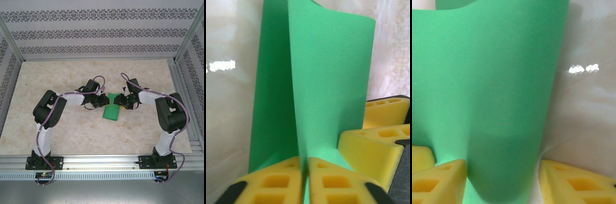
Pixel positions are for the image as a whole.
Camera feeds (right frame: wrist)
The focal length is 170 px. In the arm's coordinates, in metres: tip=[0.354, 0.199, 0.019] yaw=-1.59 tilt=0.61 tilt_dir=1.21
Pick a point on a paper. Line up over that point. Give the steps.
Paper: at (481, 85)
Spot straight below the gripper: (503, 167)
Gap right in the picture ≈ -0.004 m
Gap up in the picture ≈ 0.047 m
Picture right, in the arm's axes = (cos(yaw), sin(yaw)) = (cos(-1.59), sin(-1.59)) = (-0.019, -1.000)
Picture up, in the arm's axes = (-sin(yaw), cos(yaw)) = (1.000, -0.019)
Move = gap right × picture right + gap up × picture up = -0.004 × (-0.019, -1.000) + 0.047 × (1.000, -0.019) = (0.047, 0.003) m
Target = tip + move = (0.354, 0.199) + (0.047, 0.003) = (0.401, 0.202) m
Distance to move = √(0.047² + 0.003²) = 0.047 m
Already lined up (within 0.02 m)? 0.047 ≥ 0.02, so no
